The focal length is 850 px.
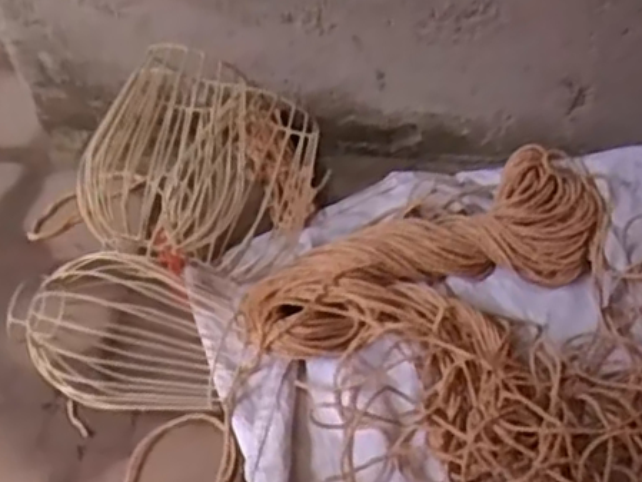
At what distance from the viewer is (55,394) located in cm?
107.1

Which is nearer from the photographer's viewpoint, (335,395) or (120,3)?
(335,395)

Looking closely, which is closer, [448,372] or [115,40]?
[448,372]

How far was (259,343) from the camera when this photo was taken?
104.1cm

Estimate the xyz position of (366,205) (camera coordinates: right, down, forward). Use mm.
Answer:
(67, -47, 1196)

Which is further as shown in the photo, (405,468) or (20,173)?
(20,173)

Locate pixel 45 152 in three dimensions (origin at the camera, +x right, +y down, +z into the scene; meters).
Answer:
(-0.422, -0.132, 1.369)

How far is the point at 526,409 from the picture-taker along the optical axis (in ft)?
3.02

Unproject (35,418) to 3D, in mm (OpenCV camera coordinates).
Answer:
(-350, 222, 1056)

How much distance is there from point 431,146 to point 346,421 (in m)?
0.46

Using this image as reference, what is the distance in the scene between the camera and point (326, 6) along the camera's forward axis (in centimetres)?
109.4

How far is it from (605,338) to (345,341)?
329 mm

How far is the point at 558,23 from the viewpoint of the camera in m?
1.07

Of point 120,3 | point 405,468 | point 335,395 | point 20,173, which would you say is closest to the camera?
point 405,468

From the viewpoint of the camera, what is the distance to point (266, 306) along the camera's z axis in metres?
1.06

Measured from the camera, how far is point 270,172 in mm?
1204

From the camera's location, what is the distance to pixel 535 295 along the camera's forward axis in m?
1.10

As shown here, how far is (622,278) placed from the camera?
108.2 centimetres

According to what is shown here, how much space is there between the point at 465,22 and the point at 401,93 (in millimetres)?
148

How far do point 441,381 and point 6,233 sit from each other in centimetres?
67.7

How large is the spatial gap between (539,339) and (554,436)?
20.8cm

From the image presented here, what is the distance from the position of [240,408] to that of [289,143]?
1.247 feet

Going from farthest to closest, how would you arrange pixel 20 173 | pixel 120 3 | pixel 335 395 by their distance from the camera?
1. pixel 20 173
2. pixel 120 3
3. pixel 335 395
